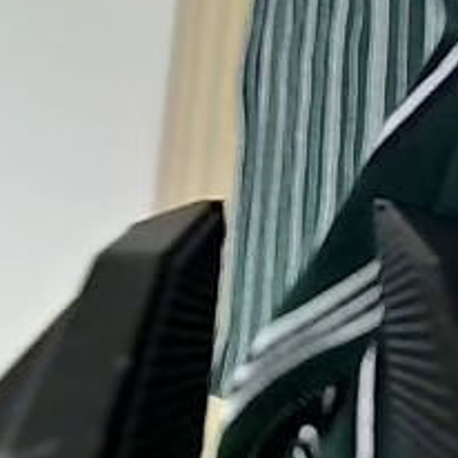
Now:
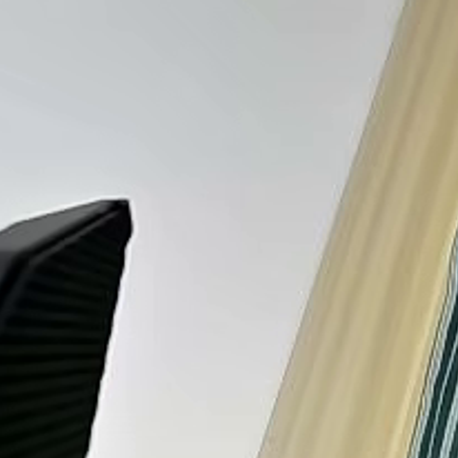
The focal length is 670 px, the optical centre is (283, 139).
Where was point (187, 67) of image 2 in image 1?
out of view
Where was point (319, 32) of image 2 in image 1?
out of view
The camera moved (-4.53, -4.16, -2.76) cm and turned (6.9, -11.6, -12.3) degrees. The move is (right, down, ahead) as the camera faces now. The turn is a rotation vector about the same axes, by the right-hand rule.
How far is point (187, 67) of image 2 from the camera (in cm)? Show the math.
Match in image 1: out of view, so can't triangulate
Depth by eye ≈ 74.9 cm
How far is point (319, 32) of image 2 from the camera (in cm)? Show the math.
Match in image 1: out of view, so can't triangulate
Depth by eye ≈ 78.5 cm
